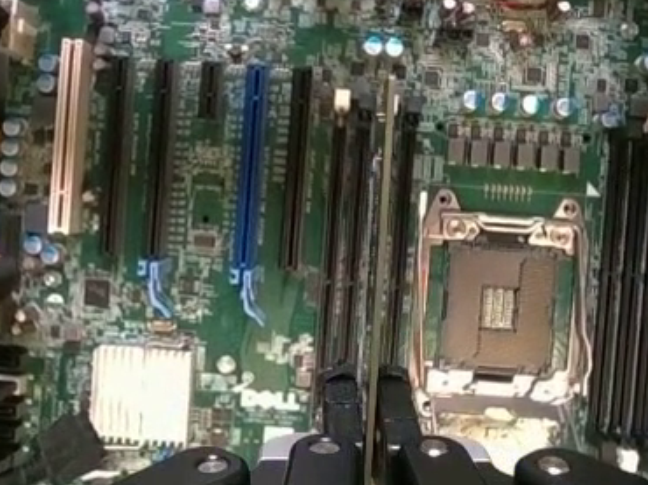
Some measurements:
[request] distance from camera to the socket at (494,305) in centimetres?
[reply] 31.3 centimetres.
[request] In three-dimensional space, how far apart are pixel (123,14) and pixel (279,119) in centimetres?
[reply] 8.6 centimetres.
[request] Please tell me the depth of pixel (486,347) as seen from the camera. Answer in centimetres.
[reply] 31.4 centimetres.
[request] More than 13 centimetres between the camera and pixel (279,119)? (yes/no)
[reply] Yes.
[request] Not the pixel distance, the real one: how far is pixel (403,223) from the socket at (494,305) in centimetres?
[reply] 5.6 centimetres.
[request] 40 centimetres: is pixel (491,309) farther than that from the camera? (yes/no)
[reply] No.
[request] Tell me how far into the scene pixel (123,14) sits, measured from the camera. Answer in centimetres.
[reply] 30.5 centimetres.
